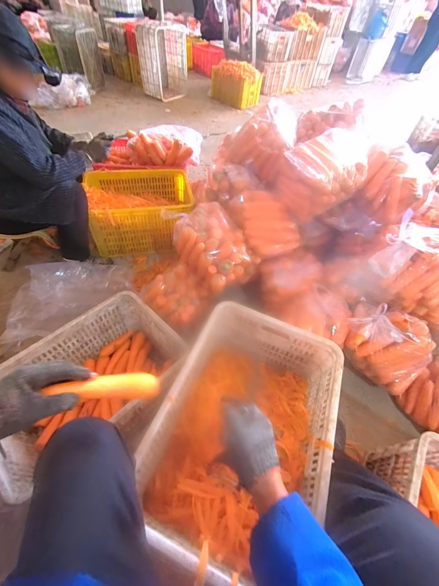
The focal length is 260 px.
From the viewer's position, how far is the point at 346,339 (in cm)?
90.2

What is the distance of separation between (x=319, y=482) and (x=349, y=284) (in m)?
0.685

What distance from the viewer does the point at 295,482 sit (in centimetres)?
65.8

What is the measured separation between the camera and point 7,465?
628 millimetres

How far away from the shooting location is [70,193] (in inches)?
39.75

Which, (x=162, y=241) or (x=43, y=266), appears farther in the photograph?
(x=162, y=241)

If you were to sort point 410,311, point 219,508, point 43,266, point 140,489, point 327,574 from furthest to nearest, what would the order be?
point 43,266 > point 410,311 > point 140,489 > point 219,508 > point 327,574

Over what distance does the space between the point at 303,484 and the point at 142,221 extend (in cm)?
117.1

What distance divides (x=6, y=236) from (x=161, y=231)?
0.669 meters

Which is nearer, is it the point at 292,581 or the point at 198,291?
the point at 292,581

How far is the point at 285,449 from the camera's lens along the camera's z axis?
721 mm

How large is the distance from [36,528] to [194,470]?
41.8 centimetres

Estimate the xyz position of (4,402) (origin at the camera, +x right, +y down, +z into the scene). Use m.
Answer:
(-0.282, 0.144, 0.339)

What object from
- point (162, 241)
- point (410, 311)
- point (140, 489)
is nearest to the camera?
point (140, 489)

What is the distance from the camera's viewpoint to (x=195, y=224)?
3.030 ft

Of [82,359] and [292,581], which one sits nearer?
[292,581]

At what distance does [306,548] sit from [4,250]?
59.76 inches

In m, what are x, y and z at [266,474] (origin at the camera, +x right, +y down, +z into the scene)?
(0.069, 0.267, 0.381)

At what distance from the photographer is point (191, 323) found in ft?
3.196

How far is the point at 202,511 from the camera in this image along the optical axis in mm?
648

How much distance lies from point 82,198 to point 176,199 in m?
0.590

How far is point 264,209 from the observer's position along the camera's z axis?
3.313 ft

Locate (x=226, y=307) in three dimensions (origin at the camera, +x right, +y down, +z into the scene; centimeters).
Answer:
(2.3, 4.9, 85.4)
